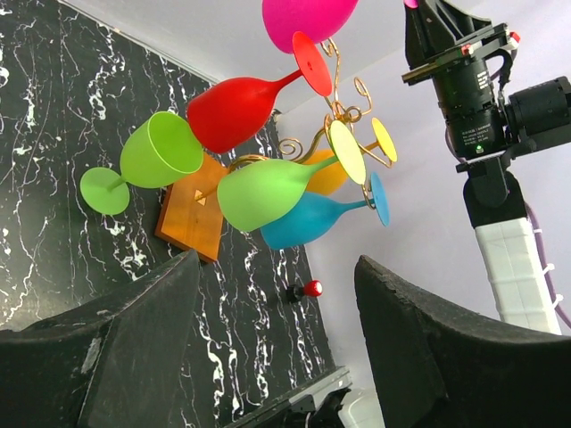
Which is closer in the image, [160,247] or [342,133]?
[342,133]

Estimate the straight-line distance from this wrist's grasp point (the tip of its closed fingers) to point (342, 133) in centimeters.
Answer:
27.2

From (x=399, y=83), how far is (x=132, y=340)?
3.077 ft

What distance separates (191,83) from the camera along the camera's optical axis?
2.513 feet

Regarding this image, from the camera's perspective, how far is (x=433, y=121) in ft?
2.667

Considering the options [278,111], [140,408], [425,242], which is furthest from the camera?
[278,111]

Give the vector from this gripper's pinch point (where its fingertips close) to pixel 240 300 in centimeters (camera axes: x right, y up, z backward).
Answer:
(-7.1, -14.0, -51.5)

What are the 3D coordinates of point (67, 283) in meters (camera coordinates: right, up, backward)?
(-0.261, -0.084, -0.427)

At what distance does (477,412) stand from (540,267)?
1.401 ft

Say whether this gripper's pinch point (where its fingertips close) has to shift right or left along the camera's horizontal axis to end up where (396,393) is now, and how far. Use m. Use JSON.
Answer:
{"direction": "right", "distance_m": 0.034}

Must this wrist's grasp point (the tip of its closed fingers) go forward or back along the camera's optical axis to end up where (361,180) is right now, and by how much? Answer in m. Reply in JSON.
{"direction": "forward", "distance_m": 0.237}

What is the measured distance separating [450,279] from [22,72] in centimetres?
84.2

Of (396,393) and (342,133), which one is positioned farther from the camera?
(342,133)

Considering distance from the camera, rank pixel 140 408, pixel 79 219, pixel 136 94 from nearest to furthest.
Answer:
pixel 140 408 → pixel 79 219 → pixel 136 94

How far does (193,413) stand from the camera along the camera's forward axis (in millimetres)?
506

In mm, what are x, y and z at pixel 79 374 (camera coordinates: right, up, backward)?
(-36, -29, -63)

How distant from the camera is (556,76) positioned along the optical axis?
687mm

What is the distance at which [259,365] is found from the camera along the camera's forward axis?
0.648 m

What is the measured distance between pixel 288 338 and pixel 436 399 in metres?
0.711

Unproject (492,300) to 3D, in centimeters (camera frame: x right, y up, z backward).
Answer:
(43.4, -17.2, -70.4)

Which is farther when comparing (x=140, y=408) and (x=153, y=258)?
(x=153, y=258)

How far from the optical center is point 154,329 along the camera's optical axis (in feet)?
0.323

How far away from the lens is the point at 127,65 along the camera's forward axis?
0.629 meters

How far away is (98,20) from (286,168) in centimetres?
47.8

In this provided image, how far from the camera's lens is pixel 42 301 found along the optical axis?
399 millimetres

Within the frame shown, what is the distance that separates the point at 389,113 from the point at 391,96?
1.77 inches

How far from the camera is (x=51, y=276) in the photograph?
41.5 centimetres
